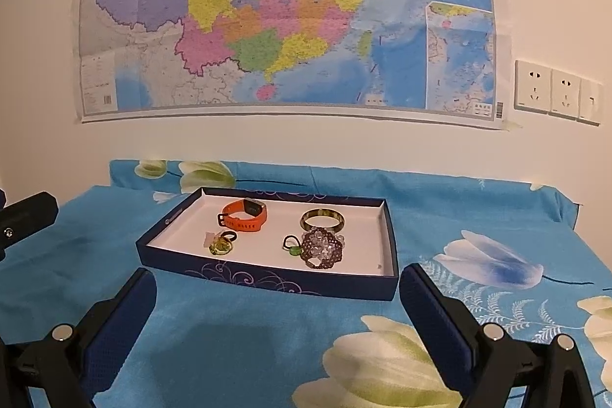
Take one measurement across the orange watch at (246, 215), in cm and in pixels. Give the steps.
True span ≈ 6.9 cm
Opposite edges: (218, 215), (266, 215)
Apparent span = 266 - 218 = 48 px
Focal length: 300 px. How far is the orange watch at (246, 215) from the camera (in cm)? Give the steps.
Distance from the camera = focal length * true span / apparent span = 300 * 6.9 / 48 = 43.1 cm
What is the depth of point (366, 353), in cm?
21.4
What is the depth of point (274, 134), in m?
0.534
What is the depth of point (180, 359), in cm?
21.2
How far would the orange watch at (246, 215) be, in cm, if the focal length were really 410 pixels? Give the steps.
Distance from the camera = focal length * true span / apparent span = 410 * 6.9 / 48 = 58.9 cm
